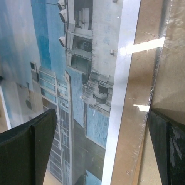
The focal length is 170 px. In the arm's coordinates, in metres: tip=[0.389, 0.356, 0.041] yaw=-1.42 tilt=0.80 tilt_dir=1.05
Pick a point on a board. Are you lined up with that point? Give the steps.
Board: pixel (136, 96)
Spot straight below the gripper: (118, 102)
Error right in the picture ≈ 0.019 m
Error up in the picture ≈ 0.012 m
Picture right, in the arm's axes = (cos(yaw), sin(yaw)) = (cos(-1.42), sin(-1.42)) = (0.150, -0.989)
Picture up, in the arm's axes = (-sin(yaw), cos(yaw)) = (0.989, 0.150)
Move = error right × picture right + error up × picture up = 0.019 × (0.150, -0.989) + 0.012 × (0.989, 0.150) = (0.015, -0.017) m
New position = tip + move = (0.389, 0.356) + (0.015, -0.017) = (0.404, 0.339) m
Distance to move = √(0.015² + (-0.017)²) = 0.023 m
Lined up (within 0.02 m)? 0.023 ≥ 0.02, so no
